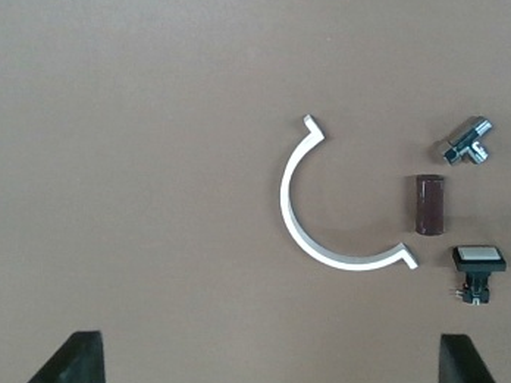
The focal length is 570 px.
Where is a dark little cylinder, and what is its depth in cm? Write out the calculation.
Location: (430, 185)
Edges: (430, 175), (430, 235)
Apparent size = 235 - 175 = 60 px
Physical size ≈ 6.5 cm
Distance = focal length · physical size / apparent size = 570 · 6.5 / 60 = 61.8 cm
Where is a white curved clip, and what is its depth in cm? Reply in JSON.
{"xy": [385, 259], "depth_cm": 61.9}
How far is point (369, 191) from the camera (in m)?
0.625
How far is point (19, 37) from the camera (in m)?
0.614
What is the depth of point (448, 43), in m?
0.592
